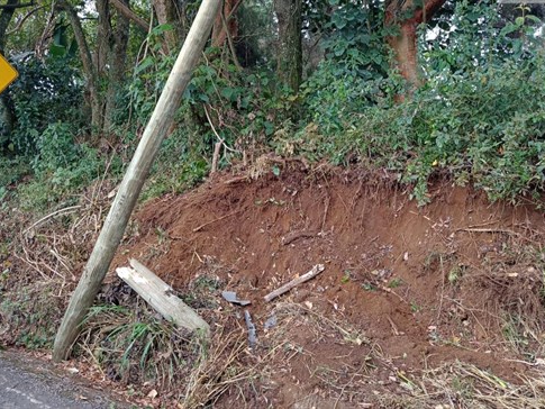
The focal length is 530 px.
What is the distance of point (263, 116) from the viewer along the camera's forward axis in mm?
7886

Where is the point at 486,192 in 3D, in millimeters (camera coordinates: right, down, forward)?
(2271, -126, 5687)

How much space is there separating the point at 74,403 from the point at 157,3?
6159mm

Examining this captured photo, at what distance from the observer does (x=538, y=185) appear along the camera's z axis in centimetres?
547

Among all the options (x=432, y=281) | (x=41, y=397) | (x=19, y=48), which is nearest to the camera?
(x=41, y=397)

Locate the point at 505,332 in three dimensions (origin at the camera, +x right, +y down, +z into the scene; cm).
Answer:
(221, 121, 508)

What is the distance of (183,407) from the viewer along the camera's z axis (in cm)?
470

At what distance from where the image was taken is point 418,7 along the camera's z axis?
313 inches

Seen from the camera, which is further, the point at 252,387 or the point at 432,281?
the point at 432,281

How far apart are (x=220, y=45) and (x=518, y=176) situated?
5157 millimetres

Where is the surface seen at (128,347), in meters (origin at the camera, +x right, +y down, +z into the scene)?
(-1.44, 1.44, 5.32)

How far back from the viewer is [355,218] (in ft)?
20.9

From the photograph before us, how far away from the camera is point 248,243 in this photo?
21.5ft

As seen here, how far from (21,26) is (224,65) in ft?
28.7

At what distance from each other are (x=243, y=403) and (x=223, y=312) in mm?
1124

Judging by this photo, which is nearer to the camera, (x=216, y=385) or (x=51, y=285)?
(x=216, y=385)

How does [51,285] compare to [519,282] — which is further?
[51,285]

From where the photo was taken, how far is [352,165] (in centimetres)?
649

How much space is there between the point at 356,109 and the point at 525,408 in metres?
4.18

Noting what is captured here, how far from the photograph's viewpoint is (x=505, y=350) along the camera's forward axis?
16.2 ft

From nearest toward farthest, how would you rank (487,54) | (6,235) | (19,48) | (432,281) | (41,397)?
(41,397), (432,281), (487,54), (6,235), (19,48)

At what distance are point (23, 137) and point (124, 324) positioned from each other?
7.08 meters

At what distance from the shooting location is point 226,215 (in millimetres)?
6810
